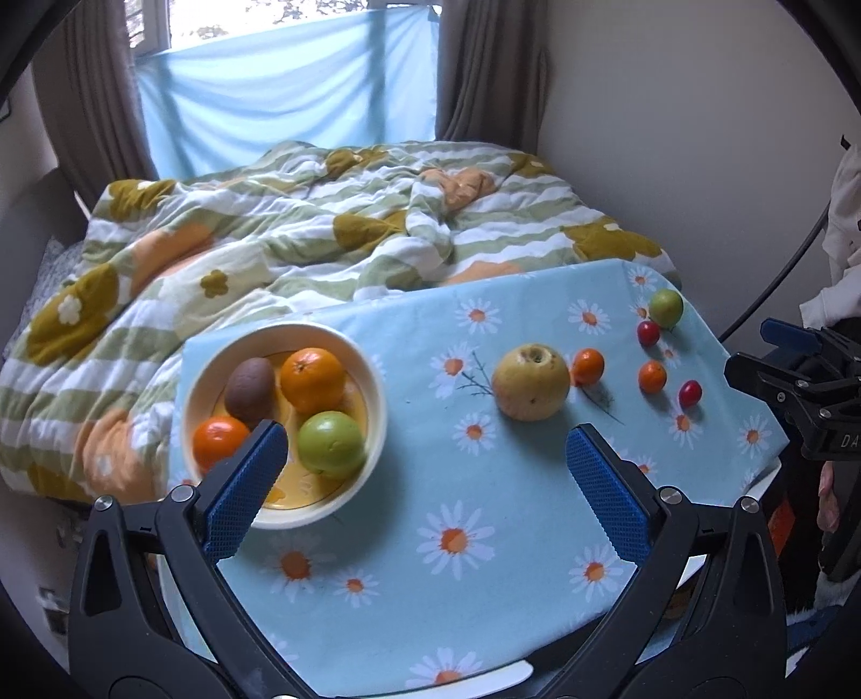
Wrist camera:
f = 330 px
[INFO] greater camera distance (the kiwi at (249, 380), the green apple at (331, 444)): kiwi
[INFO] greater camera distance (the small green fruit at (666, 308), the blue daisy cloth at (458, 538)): small green fruit
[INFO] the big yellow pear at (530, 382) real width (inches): 2.8
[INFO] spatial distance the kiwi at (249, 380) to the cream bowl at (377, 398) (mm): 118
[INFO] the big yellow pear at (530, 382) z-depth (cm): 26.4
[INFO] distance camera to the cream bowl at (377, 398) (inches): 10.7
